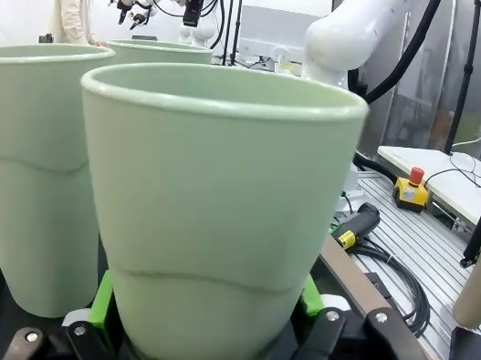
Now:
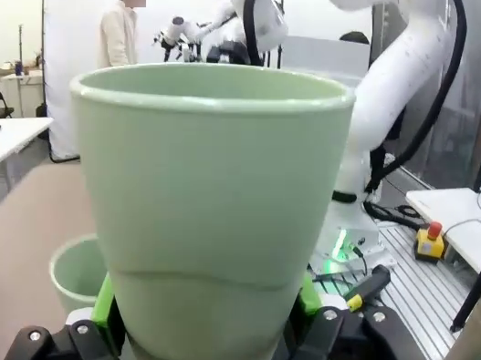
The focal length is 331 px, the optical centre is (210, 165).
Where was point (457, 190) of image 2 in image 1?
[428, 151]
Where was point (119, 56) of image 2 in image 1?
[71, 18]
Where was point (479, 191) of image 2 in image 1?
[450, 154]
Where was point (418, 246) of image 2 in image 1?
[399, 193]
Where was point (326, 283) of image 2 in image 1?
hidden
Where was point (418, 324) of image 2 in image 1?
[416, 267]
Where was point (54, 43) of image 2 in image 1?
[7, 10]
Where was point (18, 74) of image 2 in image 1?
out of view
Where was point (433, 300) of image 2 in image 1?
[426, 245]
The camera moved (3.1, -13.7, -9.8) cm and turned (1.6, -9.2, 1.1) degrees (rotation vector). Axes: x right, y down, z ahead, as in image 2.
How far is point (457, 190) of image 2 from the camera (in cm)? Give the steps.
Same point in image 1: (428, 151)
Lens distortion: too large to triangulate
Estimated depth ≈ 98.8 cm
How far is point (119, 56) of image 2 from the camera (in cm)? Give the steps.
Same point in image 1: (71, 18)
Lens distortion: too large to triangulate
Estimated depth ≈ 193.1 cm
